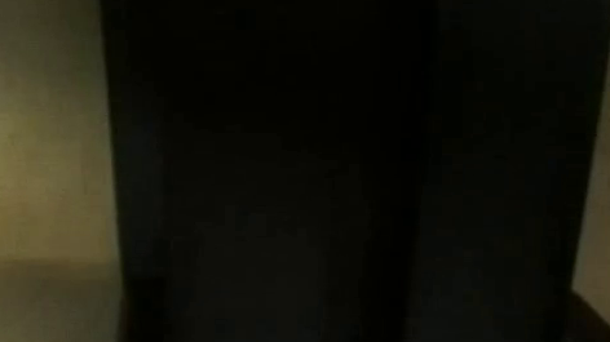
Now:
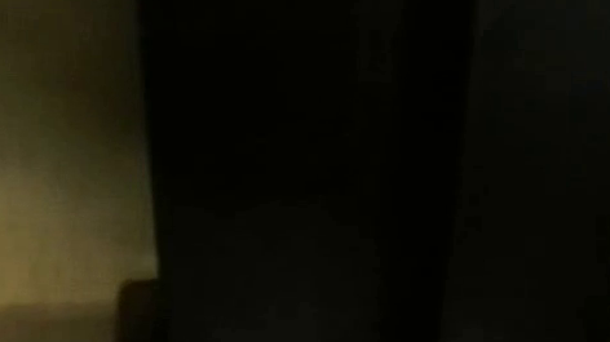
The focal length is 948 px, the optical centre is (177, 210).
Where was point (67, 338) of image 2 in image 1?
[19, 287]
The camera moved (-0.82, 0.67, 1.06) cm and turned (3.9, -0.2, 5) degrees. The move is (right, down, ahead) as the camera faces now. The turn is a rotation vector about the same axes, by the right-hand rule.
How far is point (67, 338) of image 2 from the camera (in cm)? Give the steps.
In image 1: (19, 287)
Lens distortion: small
Without the rotation = (19, 287) rotated by (-3.9, 0.2, -5) degrees = (31, 366)
Disparity in x = 31 - 67 = -36 px
Pixels from centre = 31 - 177 = -146 px
Depth = (focal length * move right - pixels from centre * move ahead) / disparity = (948 * (-0.82) - (-146) * 1.06) / (-36) = (-777.36 - (-154.76)) / (-36) = -622.6 / (-36) = 17.3 cm
